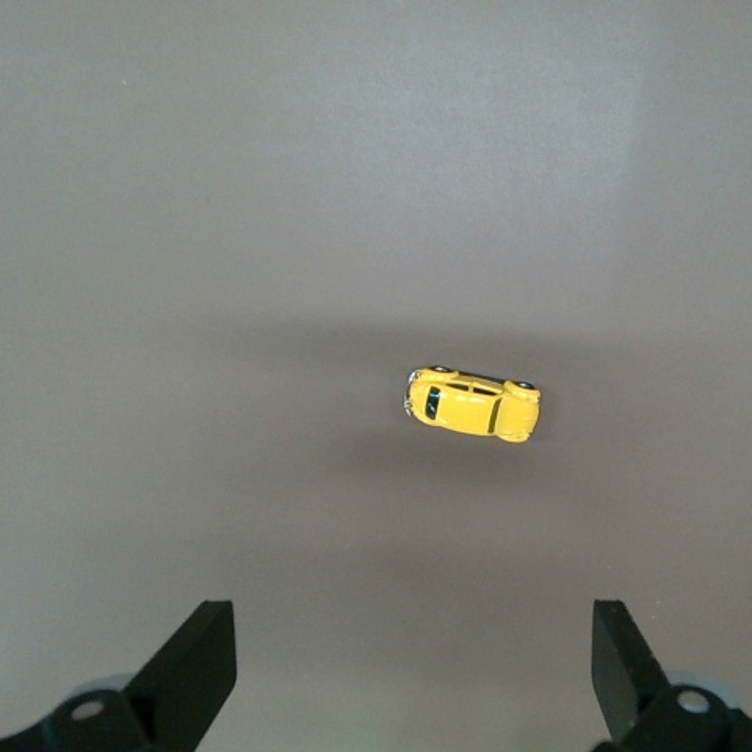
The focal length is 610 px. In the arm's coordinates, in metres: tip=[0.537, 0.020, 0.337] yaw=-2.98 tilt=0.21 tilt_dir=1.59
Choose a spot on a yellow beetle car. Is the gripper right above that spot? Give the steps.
Yellow beetle car: pixel (458, 400)
Going straight down, the gripper lands at: (453, 335)
Error right in the image ≈ 0.004 m
Error up in the image ≈ -0.043 m
Image right, in the arm's axes = (cos(yaw), sin(yaw)) = (cos(-2.98), sin(-2.98)) = (-0.987, -0.161)
Image up, in the arm's axes = (-sin(yaw), cos(yaw)) = (0.161, -0.987)
Move = error right · image right + error up · image up = 0.004 · (-0.987, -0.161) + (-0.043) · (0.161, -0.987) = (-0.011, 0.042) m
New position = tip + move = (0.537, 0.020) + (-0.011, 0.042) = (0.526, 0.062) m
Length of the move = √((-0.011)² + 0.042²) = 0.043 m
Lined up (within 0.02 m)? 0.043 ≥ 0.02, so no
